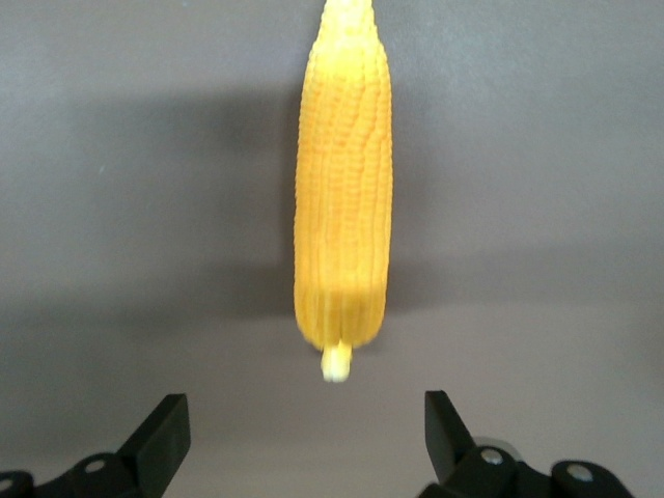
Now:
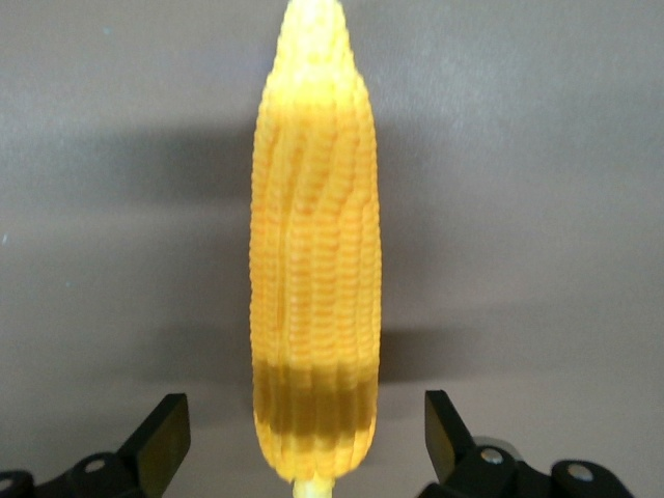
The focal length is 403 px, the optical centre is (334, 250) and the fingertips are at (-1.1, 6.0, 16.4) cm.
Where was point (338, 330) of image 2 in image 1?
[360, 231]
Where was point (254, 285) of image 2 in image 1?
[299, 201]
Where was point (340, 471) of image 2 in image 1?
[357, 343]
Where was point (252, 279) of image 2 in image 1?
[297, 196]
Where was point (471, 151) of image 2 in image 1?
[463, 104]
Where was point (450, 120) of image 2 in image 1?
[448, 78]
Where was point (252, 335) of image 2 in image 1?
[296, 239]
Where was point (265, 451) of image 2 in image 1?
[301, 327]
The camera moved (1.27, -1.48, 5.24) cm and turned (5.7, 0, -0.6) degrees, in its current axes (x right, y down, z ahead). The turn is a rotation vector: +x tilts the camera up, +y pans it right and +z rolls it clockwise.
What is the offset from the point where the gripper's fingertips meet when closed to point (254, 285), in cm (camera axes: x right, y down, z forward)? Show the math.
Match in image 1: (299, 201)
Lens distortion: small
Corrected for the turn = (299, 201) rotated by (-5.7, 0, 0.6) degrees = (300, 241)
Shift in x = 300 - 254 = 46 px
Pixels from centre = 300 - 334 = -34 px
Depth = (focal length * move right - pixels from centre * move ahead) / shift = (403 * 1.27 - (-34) * 5.24) / 46 = (511.81 - (-178.16)) / 46 = 689.97 / 46 = 15.0 cm
Right of the camera = (x - centre x) * depth / focal length = (254 - 334) * 15.0 / 403 = -3.0 cm
Down from the camera = (y - centre y) * depth / focal length = (285 - 250) * 15.0 / 403 = 1.3 cm
From the fingertips = (right, down, depth) - fingertips = (-3.0, 1.3, 15.0) - (-1.1, 6.0, 16.4) = (-1.9, -4.7, -1.4) cm
Between the fingers? no
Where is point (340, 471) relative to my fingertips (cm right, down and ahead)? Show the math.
Match in image 1: (357, 343)
Lens distortion: small
Corrected for the turn = (357, 343) rotated by (-5.7, 0, 0.6) degrees = (356, 387)
Shift in y = 387 - 471 = -84 px
Pixels from centre = 387 - 250 = 137 px
Depth = (focal length * move down - pixels from centre * move ahead) / shift = (403 * (-1.48) - 137 * 5.24) / (-84) = (-596.44 - 717.88) / (-84) = -1314.32 / (-84) = 15.6 cm
Right of the camera = (x - centre x) * depth / focal length = (340 - 334) * 15.6 / 403 = 0.2 cm
Down from the camera = (y - centre y) * depth / focal length = (471 - 250) * 15.6 / 403 = 8.6 cm
From the fingertips = (right, down, depth) - fingertips = (0.2, 8.6, 15.6) - (-1.1, 6.0, 16.4) = (1.3, 2.6, -0.8) cm
Between the fingers? no
